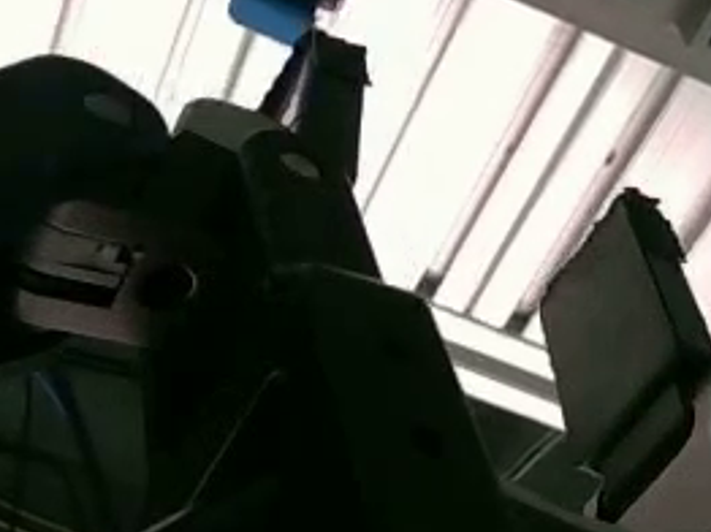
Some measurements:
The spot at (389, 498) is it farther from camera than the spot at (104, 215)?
no
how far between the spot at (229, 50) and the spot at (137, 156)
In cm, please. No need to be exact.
29 centimeters
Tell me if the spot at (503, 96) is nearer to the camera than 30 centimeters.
no
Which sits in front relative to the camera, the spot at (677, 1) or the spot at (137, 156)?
the spot at (137, 156)
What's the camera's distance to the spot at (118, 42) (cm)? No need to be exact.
39 centimeters
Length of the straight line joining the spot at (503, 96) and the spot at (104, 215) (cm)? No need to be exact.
30 centimeters
